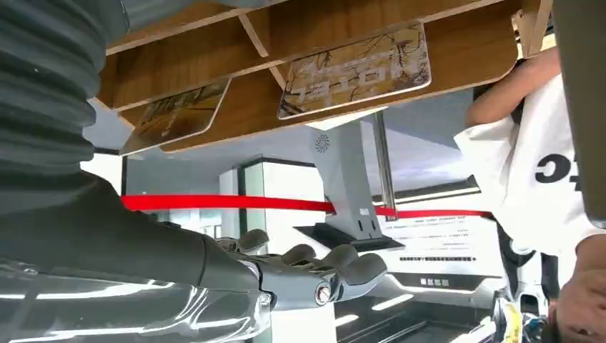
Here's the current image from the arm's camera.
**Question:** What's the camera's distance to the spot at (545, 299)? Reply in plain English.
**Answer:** The picture puts the spot at (545, 299) at a depth of 142 centimeters.

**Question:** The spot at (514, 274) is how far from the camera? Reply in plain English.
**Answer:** The camera's distance to the spot at (514, 274) comes out to 156 centimeters.

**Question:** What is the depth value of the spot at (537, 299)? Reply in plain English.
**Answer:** The spot at (537, 299) lies at roughly 143 centimeters from the camera.

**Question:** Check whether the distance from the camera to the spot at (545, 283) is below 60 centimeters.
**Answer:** No

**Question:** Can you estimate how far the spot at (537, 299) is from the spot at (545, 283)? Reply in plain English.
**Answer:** The distance of the spot at (545, 283) from the spot at (537, 299) is about 9 centimeters.

